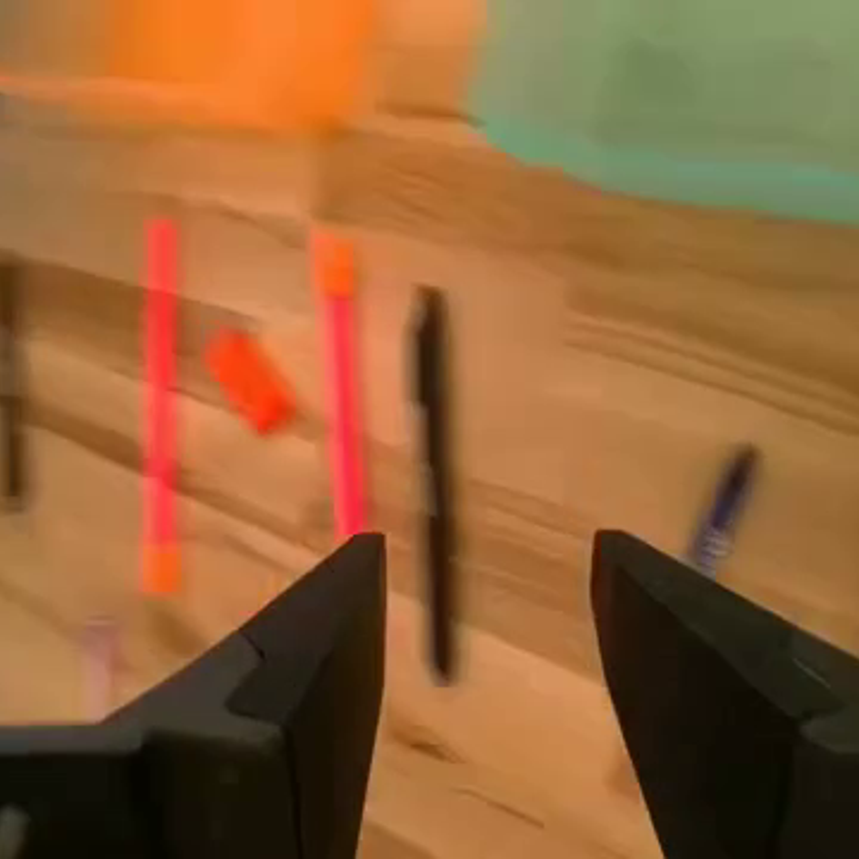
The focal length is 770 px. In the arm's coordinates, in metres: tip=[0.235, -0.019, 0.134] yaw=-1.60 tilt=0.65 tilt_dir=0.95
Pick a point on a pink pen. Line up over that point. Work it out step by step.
Pink pen: at (328, 246)
Where the gripper would land: (723, 489)
Offset right in the picture ≈ -0.152 m
Offset up in the picture ≈ 0.091 m
Picture right, in the arm's axes = (cos(yaw), sin(yaw)) = (cos(-1.60), sin(-1.60)) = (-0.029, -1.000)
Picture up, in the arm's axes = (-sin(yaw), cos(yaw)) = (1.000, -0.029)
Move = offset right * picture right + offset up * picture up = -0.152 * (-0.029, -1.000) + 0.091 * (1.000, -0.029) = (0.095, 0.149) m
Target = tip + move = (0.235, -0.019) + (0.095, 0.149) = (0.330, 0.130) m
Distance to move = sqrt(0.095^2 + 0.149^2) = 0.177 m
Lined up to begin with (within 0.02 m)? 0.177 >= 0.02, so no
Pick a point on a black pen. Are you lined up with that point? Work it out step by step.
Black pen: at (435, 397)
Where the gripper would land: (723, 489)
Offset right in the picture ≈ -0.102 m
Offset up in the picture ≈ 0.029 m
Picture right, in the arm's axes = (cos(yaw), sin(yaw)) = (cos(-1.60), sin(-1.60)) = (-0.029, -1.000)
Picture up, in the arm's axes = (-sin(yaw), cos(yaw)) = (1.000, -0.029)
Move = offset right * picture right + offset up * picture up = -0.102 * (-0.029, -1.000) + 0.029 * (1.000, -0.029) = (0.032, 0.101) m
Target = tip + move = (0.235, -0.019) + (0.032, 0.101) = (0.267, 0.082) m
Distance to move = sqrt(0.032^2 + 0.101^2) = 0.106 m
Lined up (within 0.02 m)? 0.106 >= 0.02, so no
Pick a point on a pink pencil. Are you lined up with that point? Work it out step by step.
Pink pencil: at (158, 569)
Where the gripper would land: (723, 489)
Offset right in the picture ≈ -0.248 m
Offset up in the picture ≈ -0.049 m
Picture right, in the arm's axes = (cos(yaw), sin(yaw)) = (cos(-1.60), sin(-1.60)) = (-0.029, -1.000)
Picture up, in the arm's axes = (-sin(yaw), cos(yaw)) = (1.000, -0.029)
Move = offset right * picture right + offset up * picture up = -0.248 * (-0.029, -1.000) + (-0.049) * (1.000, -0.029) = (-0.042, 0.249) m
Target = tip + move = (0.235, -0.019) + (-0.042, 0.249) = (0.193, 0.230) m
Distance to move = sqrt((-0.042)^2 + 0.249^2) = 0.253 m
Lined up (within 0.02 m)? 0.253 >= 0.02, so no
